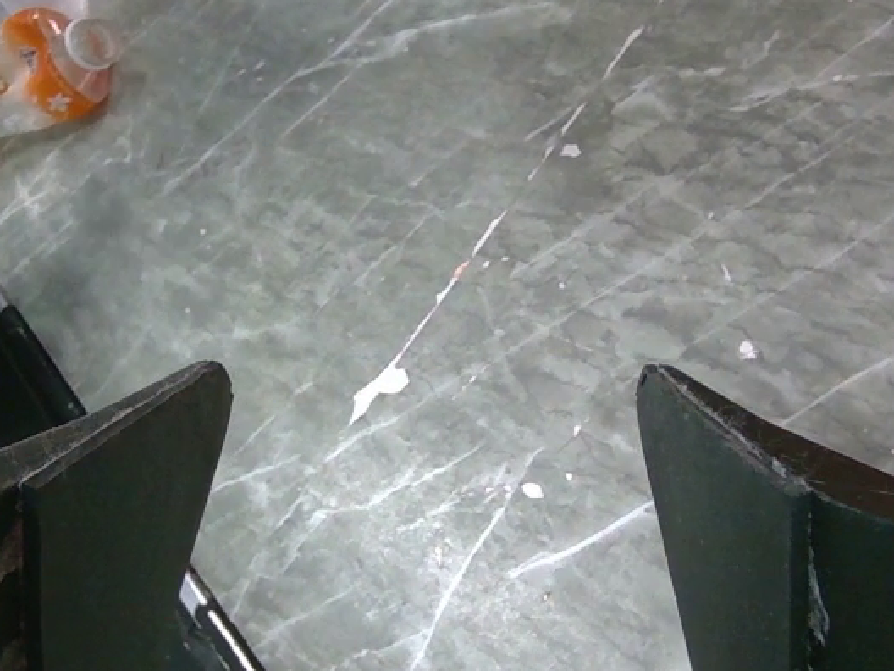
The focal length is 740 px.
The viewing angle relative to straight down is 30°.
